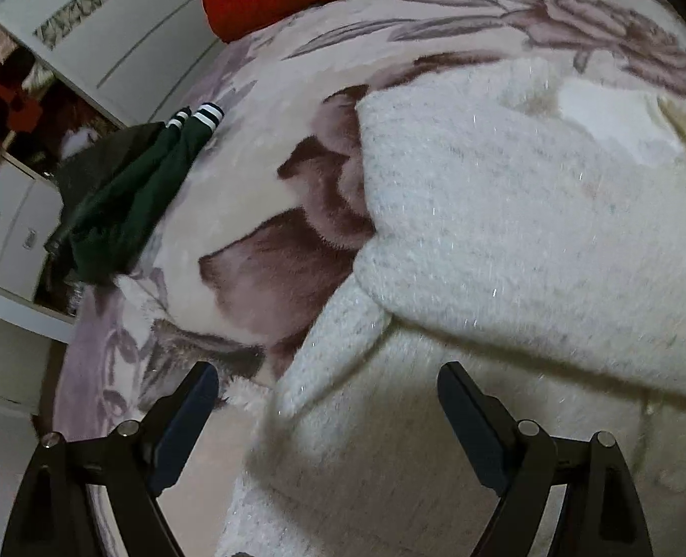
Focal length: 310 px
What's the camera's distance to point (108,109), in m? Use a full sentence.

Point (108,109) lies at roughly 0.757 metres from the camera.

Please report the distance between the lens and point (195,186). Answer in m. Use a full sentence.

From where the picture was taken, point (195,186) is about 0.372 metres away.

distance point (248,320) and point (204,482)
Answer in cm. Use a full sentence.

From point (248,320) to point (204,482) it is 14.4 centimetres.

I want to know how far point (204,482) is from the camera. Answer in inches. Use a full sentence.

The range from the camera to point (204,482) is 7.4 inches.

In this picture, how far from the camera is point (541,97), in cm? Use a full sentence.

The distance between the lens and point (541,97) is 17.6 centimetres.

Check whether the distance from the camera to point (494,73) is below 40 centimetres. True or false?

True.

